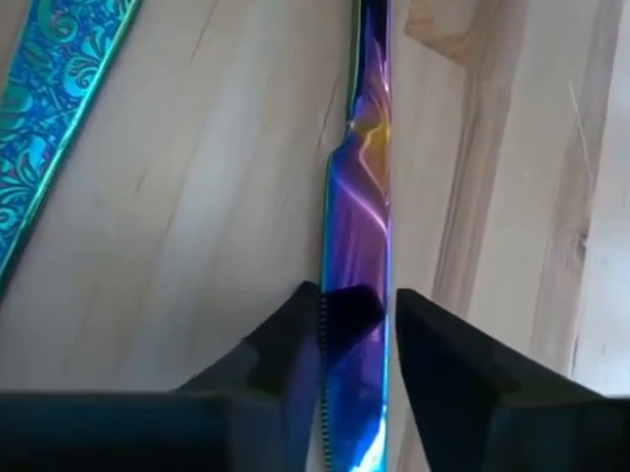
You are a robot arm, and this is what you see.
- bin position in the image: Not in frame
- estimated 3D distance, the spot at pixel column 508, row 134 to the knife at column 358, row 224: 6.8 centimetres
